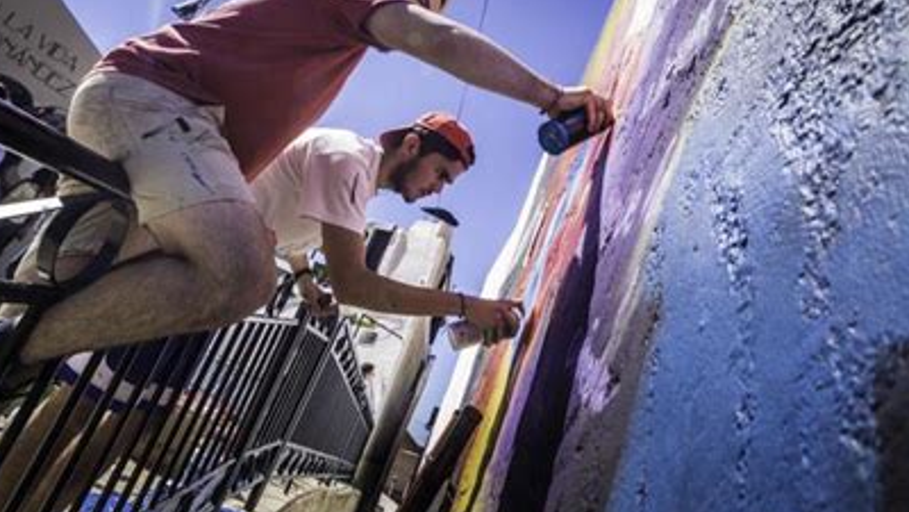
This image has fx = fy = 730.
The range from the camera to the spray paint can near (564, 130) is 5.4 feet.
From the image, the width of the spray paint can near (564, 130) is estimated at 0.2 feet.
Of the two, the red baseball cap near (442, 130) and the red t-shirt near (267, 55), the one nearest the camera is the red t-shirt.
